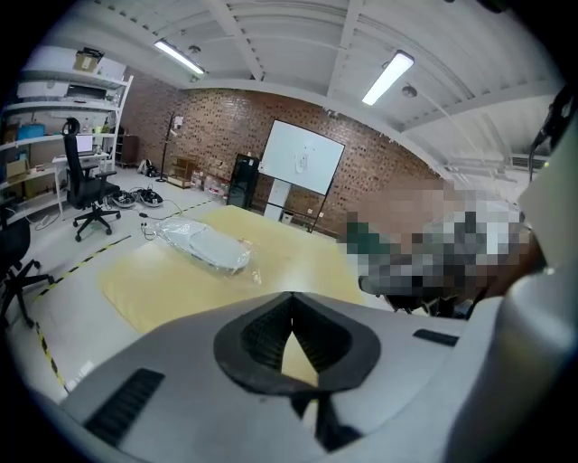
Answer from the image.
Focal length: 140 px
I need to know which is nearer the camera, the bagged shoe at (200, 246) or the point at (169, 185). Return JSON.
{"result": "bagged shoe at (200, 246)"}
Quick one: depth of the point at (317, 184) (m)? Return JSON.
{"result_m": 2.14}
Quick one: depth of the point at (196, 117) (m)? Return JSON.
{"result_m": 2.26}
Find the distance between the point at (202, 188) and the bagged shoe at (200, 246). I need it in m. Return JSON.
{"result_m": 3.14}
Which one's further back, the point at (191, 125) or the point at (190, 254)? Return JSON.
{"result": "point at (191, 125)"}
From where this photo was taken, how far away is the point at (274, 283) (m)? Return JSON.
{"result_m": 0.31}
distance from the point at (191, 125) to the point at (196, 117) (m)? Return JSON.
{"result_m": 0.22}
